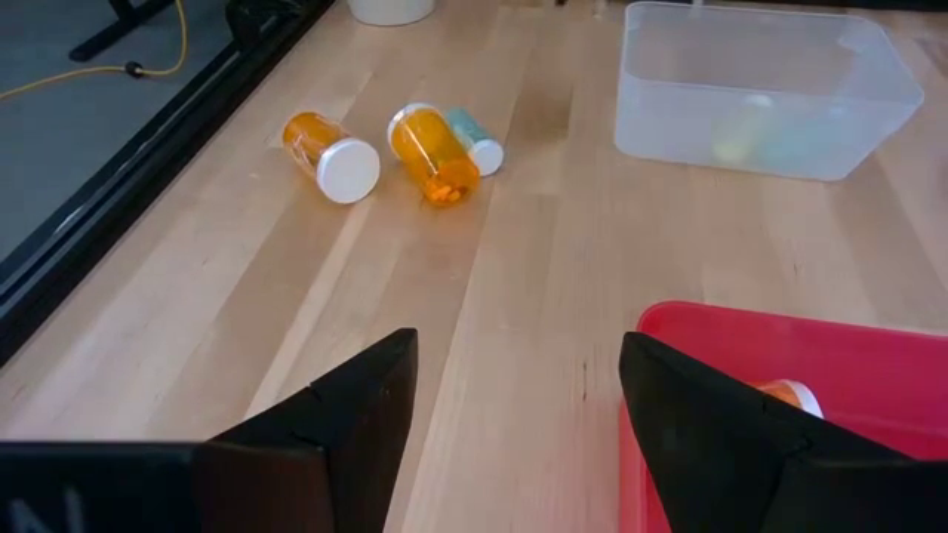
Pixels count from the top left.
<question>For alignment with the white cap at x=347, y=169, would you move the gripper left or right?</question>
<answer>left</answer>
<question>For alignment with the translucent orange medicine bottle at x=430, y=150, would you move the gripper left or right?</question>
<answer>left</answer>
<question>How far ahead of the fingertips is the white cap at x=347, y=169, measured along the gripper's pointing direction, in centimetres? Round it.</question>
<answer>around 23 centimetres</answer>
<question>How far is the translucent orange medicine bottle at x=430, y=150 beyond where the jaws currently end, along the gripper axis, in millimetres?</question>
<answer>around 242 millimetres</answer>
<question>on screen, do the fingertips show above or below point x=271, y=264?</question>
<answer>below</answer>
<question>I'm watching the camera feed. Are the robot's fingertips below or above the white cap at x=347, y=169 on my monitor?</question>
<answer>below</answer>
